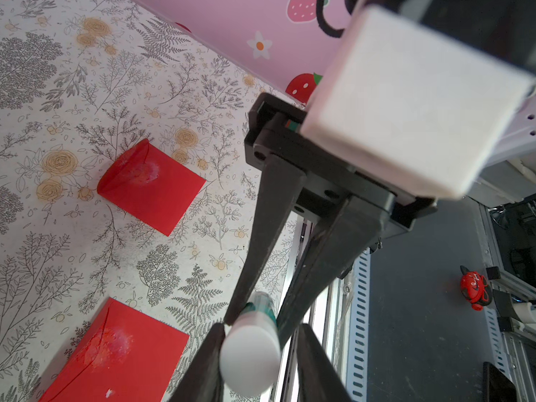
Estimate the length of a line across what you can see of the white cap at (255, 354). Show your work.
Physical span ~ 2.0 cm
Opposite edges: (219, 354), (280, 354)
Span in pixels = 280 - 219 = 61 px
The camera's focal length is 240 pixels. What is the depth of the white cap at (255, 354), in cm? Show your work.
Depth = focal length * physical span / span in pixels = 240 * 2.0 / 61 = 7.9 cm
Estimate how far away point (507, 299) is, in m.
0.578
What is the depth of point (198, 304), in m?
0.328
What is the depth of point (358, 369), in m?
0.373
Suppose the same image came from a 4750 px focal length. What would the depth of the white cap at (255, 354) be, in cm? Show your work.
Depth = focal length * physical span / span in pixels = 4750 * 2.0 / 61 = 155.7 cm
